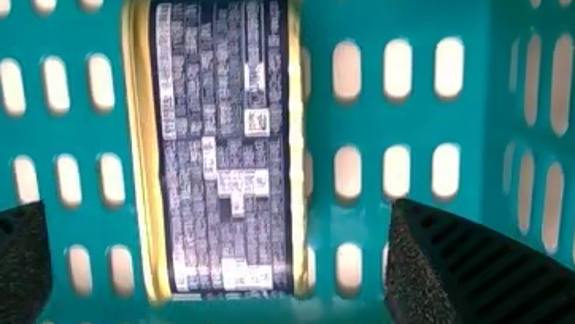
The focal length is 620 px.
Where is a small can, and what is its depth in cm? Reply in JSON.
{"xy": [210, 61], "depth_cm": 17.8}
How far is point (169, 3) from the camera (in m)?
0.181
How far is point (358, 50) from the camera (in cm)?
22.5
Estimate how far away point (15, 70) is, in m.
0.242
